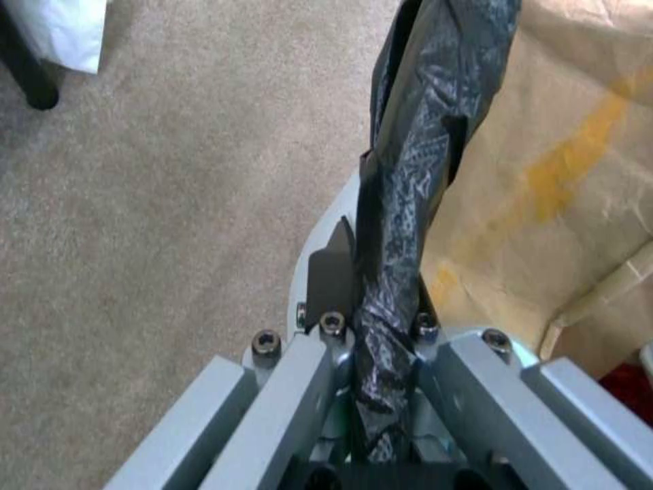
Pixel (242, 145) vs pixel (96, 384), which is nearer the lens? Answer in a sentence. Pretty sure it's pixel (96, 384).
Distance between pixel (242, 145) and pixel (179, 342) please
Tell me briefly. About 18.8 centimetres.
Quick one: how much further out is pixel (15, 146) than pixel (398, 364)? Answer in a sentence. Pixel (15, 146) is 23.3 centimetres farther back.
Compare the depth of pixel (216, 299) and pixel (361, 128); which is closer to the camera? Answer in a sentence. Pixel (216, 299) is closer to the camera.
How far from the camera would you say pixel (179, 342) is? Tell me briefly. Looks like 35.6 centimetres.
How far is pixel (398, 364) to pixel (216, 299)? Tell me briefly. Around 32.3 centimetres.
